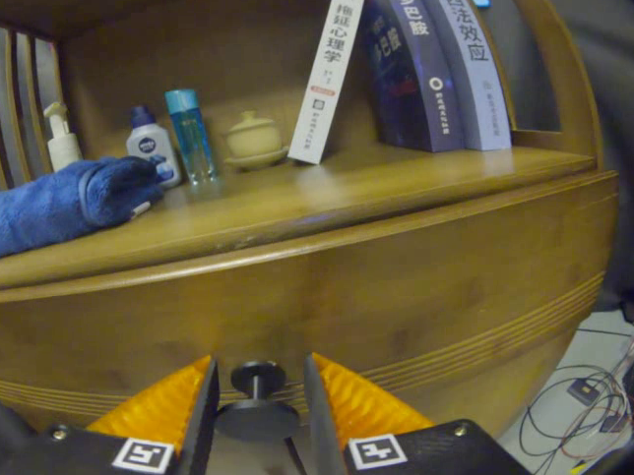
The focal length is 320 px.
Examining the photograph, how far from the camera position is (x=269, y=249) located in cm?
13.7

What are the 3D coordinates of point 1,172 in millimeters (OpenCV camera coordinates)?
(-342, -86, 219)

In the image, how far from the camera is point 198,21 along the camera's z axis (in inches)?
14.29

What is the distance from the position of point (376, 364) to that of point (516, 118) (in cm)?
27.4

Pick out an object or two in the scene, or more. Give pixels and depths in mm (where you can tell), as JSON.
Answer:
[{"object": "small white bottle", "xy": [150, 142], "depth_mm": 359}, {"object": "clear blue bottle", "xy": [191, 135]}, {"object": "rolled blue towel", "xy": [60, 206], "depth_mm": 172}, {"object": "pump bottle", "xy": [61, 139], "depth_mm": 306}, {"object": "little lidded pot", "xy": [254, 141], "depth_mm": 351}, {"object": "countertop", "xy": [336, 191]}]

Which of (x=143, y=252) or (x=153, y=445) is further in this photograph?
(x=143, y=252)

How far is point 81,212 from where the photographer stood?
18.0cm

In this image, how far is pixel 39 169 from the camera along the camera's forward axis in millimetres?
293

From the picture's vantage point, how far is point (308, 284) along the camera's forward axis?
0.136 m

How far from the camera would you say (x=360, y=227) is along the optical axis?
143 mm

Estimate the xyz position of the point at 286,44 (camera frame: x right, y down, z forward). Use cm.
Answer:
(-3.2, -33.4, 40.4)

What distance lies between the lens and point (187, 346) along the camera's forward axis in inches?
5.34

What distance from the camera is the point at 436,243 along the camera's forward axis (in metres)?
0.140

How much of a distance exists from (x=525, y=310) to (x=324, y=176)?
0.584 ft

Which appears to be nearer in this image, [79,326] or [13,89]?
[79,326]

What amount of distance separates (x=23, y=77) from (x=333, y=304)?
50.0 centimetres

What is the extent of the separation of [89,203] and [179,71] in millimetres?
335

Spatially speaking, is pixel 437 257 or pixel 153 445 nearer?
pixel 153 445
